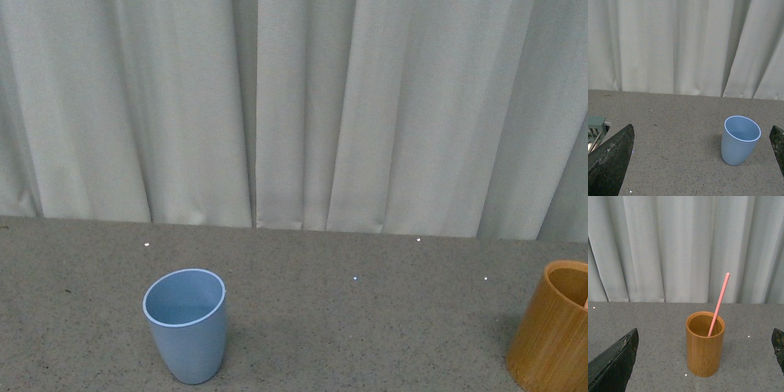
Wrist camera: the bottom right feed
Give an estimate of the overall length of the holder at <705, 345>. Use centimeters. ~14.9 cm.
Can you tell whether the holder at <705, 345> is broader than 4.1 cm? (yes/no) Yes.
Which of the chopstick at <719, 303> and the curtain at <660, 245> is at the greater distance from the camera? The curtain.
